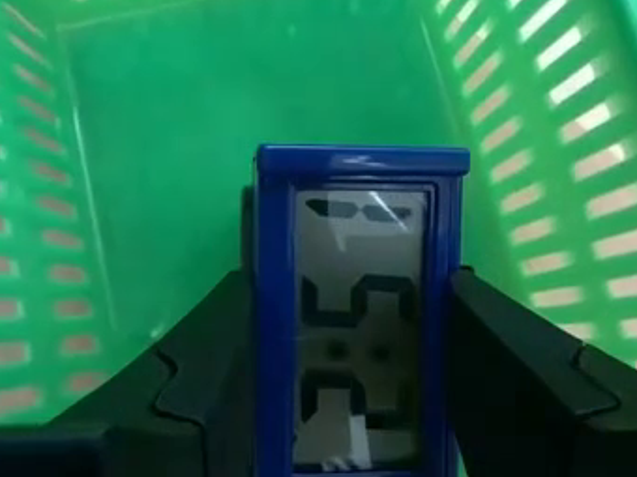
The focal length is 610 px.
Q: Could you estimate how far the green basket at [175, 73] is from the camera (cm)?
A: 13.9 centimetres, roughly.
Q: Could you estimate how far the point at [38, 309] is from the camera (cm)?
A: 10.9 centimetres, roughly.
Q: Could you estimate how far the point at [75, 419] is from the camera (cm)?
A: 6.1 centimetres, roughly.
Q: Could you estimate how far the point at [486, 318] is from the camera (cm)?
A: 8.5 centimetres, roughly.
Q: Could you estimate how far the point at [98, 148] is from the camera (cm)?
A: 13.6 centimetres, roughly.
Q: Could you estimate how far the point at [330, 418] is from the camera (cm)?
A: 9.9 centimetres, roughly.
